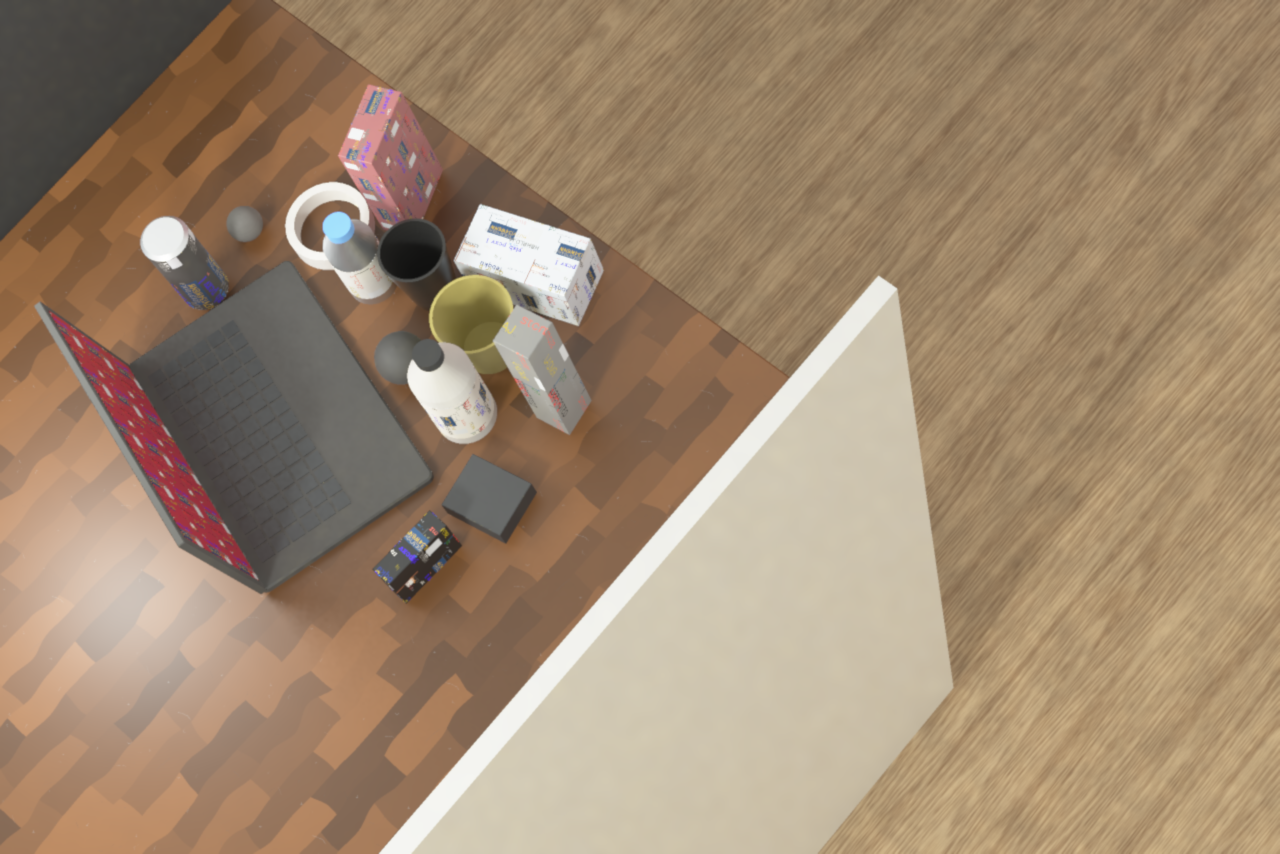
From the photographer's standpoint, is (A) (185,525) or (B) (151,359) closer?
(A) (185,525)

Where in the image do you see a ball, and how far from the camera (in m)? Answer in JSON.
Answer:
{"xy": [395, 356], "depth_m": 2.311}

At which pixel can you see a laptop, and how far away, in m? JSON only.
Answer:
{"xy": [252, 430], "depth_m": 2.355}

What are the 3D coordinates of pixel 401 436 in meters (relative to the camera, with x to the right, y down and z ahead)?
(-0.251, 0.010, 2.324)

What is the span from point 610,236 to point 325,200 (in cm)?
101.2

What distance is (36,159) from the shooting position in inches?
100.53

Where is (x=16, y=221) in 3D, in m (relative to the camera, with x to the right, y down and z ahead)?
(-0.733, -0.241, 2.592)

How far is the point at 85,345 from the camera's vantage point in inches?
89.81

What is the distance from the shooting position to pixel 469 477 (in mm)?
2275

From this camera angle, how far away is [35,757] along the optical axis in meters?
2.27

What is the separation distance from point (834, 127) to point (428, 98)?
66.2cm

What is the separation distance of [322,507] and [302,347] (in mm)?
188

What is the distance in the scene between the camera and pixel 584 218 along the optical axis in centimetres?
343.7

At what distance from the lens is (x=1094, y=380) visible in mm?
3201

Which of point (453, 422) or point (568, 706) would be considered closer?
point (568, 706)

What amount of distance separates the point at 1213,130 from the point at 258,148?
1.53 metres

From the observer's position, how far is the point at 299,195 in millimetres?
2466

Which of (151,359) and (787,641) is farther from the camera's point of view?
(151,359)

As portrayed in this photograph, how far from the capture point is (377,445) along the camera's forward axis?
2.33 metres
